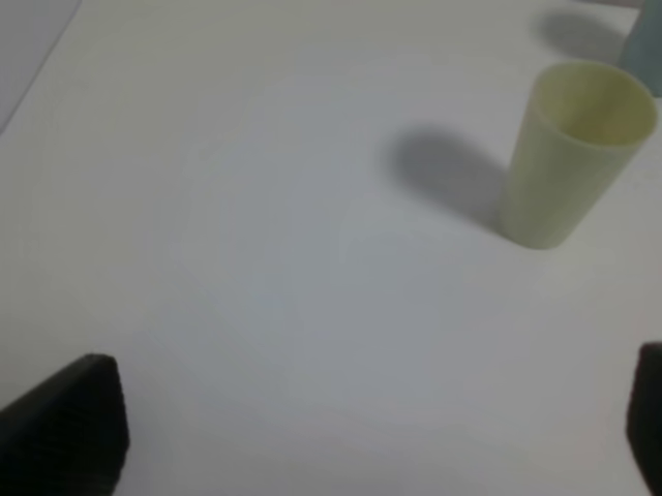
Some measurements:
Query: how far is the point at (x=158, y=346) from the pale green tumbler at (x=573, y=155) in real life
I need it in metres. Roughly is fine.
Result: 0.23 metres.
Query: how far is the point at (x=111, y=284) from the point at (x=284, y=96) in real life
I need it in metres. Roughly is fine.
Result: 0.20 metres.
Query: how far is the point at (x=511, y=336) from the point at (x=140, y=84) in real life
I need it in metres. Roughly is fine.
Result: 0.32 metres.
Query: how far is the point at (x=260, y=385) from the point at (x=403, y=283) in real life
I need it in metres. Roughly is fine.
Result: 0.10 metres.
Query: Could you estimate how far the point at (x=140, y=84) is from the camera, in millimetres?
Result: 463 millimetres.
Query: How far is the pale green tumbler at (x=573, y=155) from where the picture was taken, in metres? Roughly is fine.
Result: 0.31 metres.
